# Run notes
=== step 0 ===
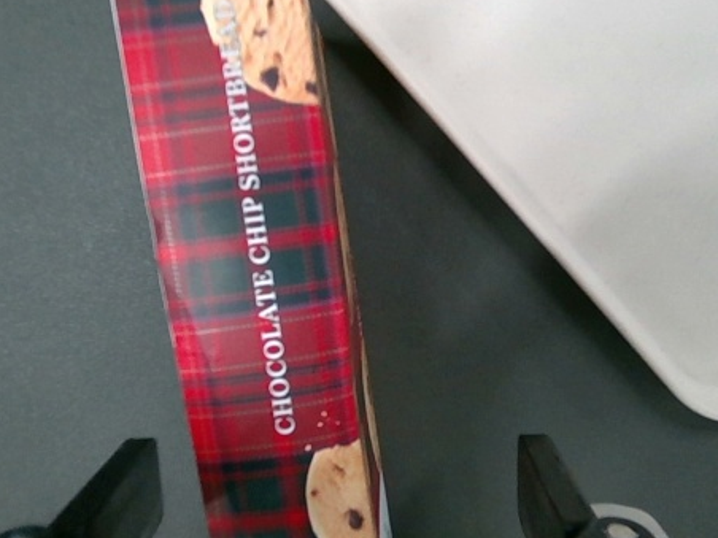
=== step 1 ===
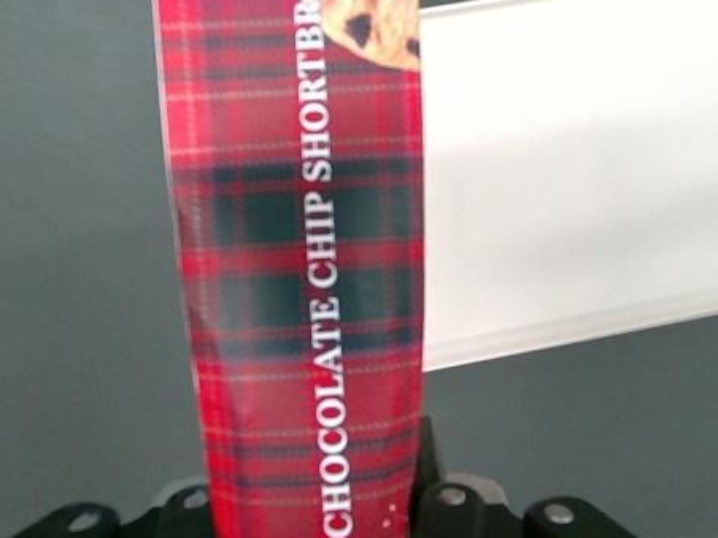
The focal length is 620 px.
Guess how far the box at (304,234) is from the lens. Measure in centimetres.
From the lens, the box at (304,234) is about 9.3 cm away.

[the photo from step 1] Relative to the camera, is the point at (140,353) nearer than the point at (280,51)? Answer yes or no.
No

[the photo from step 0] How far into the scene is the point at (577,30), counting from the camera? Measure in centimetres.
The z-distance from the camera to the point at (577,30) is 20.2 cm.

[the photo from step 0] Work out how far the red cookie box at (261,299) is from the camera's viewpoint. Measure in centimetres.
The distance from the camera to the red cookie box at (261,299) is 13.1 cm.

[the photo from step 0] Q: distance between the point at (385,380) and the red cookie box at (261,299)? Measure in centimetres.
The red cookie box at (261,299) lies at a distance from the point at (385,380) of about 10.2 cm.

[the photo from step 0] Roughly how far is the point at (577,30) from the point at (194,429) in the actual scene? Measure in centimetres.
The point at (577,30) and the point at (194,429) sit about 17.2 cm from each other.

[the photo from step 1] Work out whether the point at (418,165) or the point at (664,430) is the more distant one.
Of the point at (418,165) and the point at (664,430), the more distant from the viewpoint is the point at (664,430).

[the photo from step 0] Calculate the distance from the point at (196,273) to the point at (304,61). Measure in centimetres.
Measured in 3D, the distance from the point at (196,273) to the point at (304,61) is 5.0 cm.

